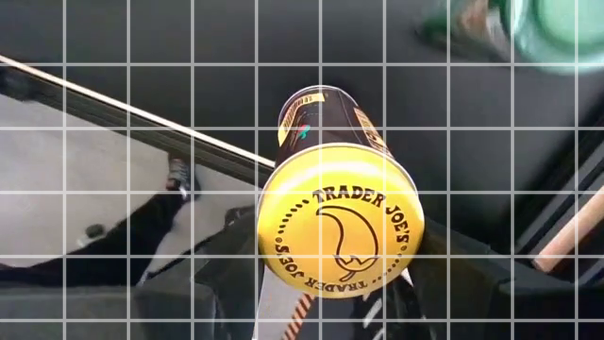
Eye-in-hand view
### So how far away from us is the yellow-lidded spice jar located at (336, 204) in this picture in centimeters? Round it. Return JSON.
{"value_cm": 8}

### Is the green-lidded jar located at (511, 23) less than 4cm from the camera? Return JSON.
{"value": false}

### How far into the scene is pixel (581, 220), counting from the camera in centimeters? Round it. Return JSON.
{"value_cm": 23}

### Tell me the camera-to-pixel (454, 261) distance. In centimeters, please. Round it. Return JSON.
{"value_cm": 7}

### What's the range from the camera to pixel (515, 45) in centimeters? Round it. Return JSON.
{"value_cm": 9}

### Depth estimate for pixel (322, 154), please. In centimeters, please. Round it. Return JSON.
{"value_cm": 8}

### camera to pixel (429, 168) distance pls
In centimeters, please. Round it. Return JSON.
{"value_cm": 23}

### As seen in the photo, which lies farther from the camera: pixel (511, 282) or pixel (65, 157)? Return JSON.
{"value": "pixel (65, 157)"}

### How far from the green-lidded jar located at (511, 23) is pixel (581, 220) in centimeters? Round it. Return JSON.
{"value_cm": 22}

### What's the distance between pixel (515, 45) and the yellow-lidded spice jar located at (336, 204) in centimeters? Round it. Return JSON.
{"value_cm": 8}

